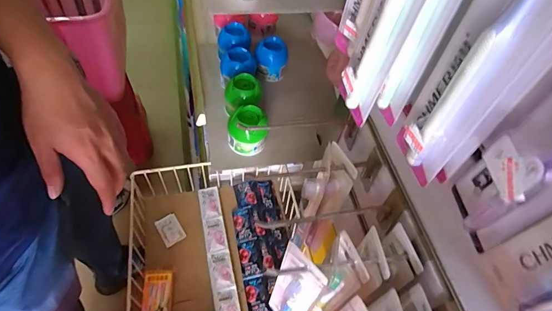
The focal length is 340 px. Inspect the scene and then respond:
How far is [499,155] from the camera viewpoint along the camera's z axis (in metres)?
0.201

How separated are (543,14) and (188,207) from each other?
2.398 feet

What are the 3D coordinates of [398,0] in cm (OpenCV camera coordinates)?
(7.8, -9.9, 22.2)

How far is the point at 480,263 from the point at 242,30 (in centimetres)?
57.3

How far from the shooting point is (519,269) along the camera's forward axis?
0.205 m

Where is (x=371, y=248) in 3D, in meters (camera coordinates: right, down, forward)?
(0.089, 0.086, 0.324)

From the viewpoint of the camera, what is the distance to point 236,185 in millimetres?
821

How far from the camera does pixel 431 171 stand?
0.842 ft

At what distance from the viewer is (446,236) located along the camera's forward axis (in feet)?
0.923

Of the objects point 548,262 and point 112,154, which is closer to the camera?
point 548,262

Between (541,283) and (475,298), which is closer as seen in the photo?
(541,283)

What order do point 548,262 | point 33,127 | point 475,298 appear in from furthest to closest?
1. point 33,127
2. point 475,298
3. point 548,262

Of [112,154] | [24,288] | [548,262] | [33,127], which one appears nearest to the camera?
[548,262]

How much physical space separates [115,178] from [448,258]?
0.337 m

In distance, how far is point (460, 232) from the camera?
0.858ft

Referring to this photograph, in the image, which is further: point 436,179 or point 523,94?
point 436,179

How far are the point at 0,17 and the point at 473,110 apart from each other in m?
0.408

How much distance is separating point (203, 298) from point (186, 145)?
799 millimetres

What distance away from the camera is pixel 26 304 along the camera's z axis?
0.438 meters

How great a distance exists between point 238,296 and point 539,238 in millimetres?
589

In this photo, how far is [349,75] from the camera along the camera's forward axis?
275 mm

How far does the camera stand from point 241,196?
2.663ft

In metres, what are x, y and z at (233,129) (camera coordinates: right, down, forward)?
(-0.069, -0.041, 0.552)
